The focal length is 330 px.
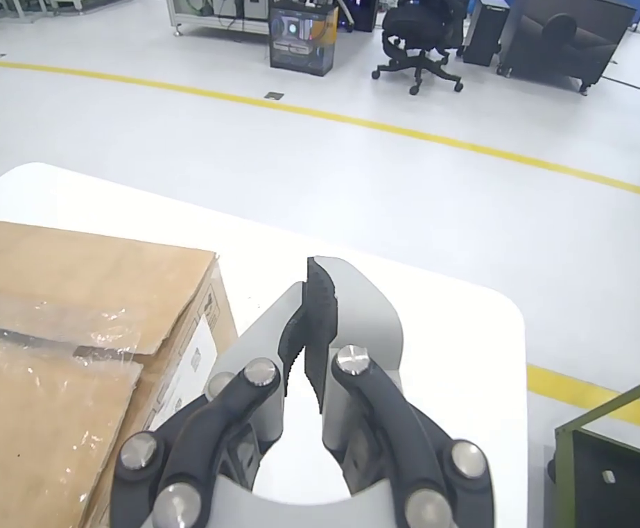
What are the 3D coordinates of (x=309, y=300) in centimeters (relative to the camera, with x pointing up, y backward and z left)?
(-1.3, -11.6, 0.5)

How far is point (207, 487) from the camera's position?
5.8cm

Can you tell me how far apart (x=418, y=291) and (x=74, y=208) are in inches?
24.08

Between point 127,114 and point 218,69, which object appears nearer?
point 127,114

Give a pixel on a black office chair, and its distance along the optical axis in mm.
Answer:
(424, 35), 2426 mm

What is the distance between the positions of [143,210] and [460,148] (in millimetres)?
1935

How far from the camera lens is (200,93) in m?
2.306

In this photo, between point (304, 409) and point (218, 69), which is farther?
point (218, 69)

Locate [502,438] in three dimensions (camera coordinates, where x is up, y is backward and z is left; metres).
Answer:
(-0.196, -0.358, -0.203)

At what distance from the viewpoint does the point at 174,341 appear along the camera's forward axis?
0.243m

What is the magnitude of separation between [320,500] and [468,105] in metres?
2.736

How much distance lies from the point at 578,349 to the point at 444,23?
2.349m

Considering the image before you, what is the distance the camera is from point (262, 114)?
213.9 cm

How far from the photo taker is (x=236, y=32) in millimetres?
3216

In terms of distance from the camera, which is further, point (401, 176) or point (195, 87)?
point (195, 87)

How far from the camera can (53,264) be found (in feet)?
0.938

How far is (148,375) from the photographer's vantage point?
0.223 metres

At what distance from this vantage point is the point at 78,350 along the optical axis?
224 mm
